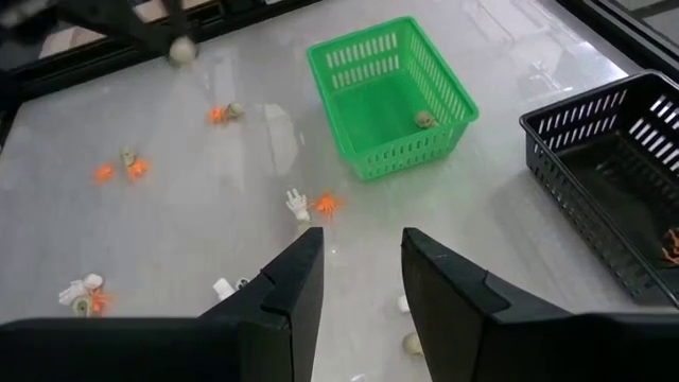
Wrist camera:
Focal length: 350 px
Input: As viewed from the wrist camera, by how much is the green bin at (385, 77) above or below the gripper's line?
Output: 3.7 cm up
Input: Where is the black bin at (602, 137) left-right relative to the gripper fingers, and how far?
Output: 21.5 cm right
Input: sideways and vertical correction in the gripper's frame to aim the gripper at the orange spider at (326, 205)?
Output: 2.1 cm left, then 6.7 cm down
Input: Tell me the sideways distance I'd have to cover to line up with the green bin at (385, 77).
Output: 4.2 cm right
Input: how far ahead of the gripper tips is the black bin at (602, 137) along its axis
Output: Roughly 19.3 cm
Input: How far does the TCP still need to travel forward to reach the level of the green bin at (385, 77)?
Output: Roughly 30.4 cm
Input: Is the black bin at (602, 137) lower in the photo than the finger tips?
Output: No
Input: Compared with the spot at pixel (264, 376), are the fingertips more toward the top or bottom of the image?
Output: Top
